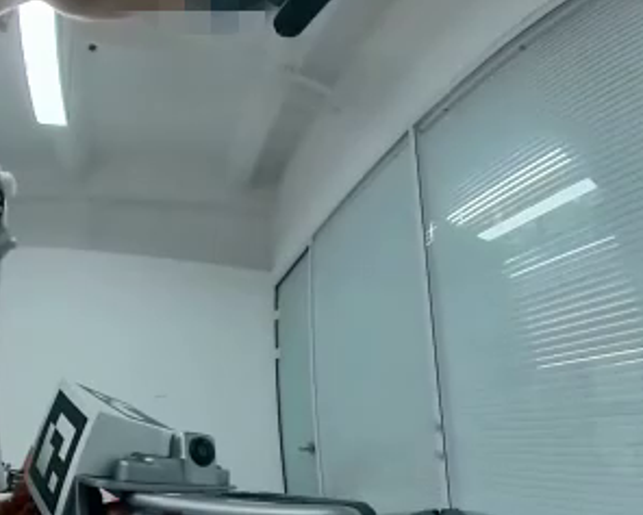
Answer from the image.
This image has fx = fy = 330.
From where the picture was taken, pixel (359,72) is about 222 cm away.
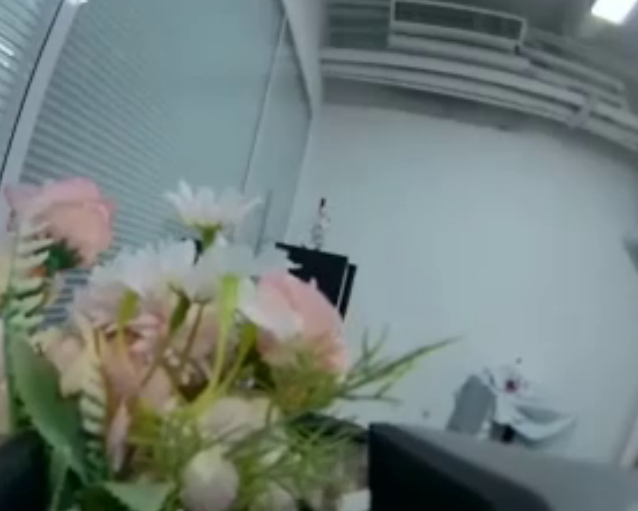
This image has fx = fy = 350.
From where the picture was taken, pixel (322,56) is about 253 cm away.
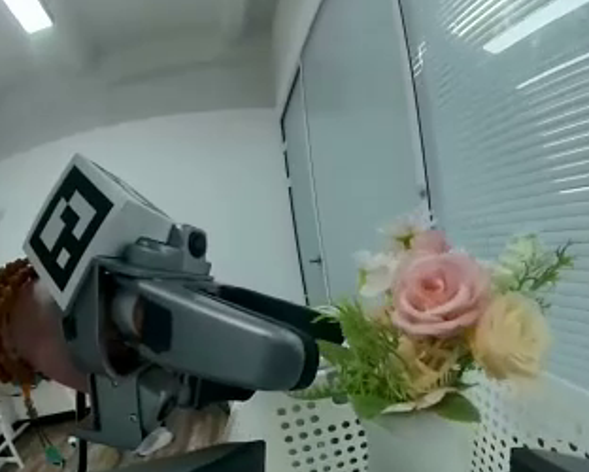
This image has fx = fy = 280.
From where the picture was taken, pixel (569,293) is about 32 cm away.
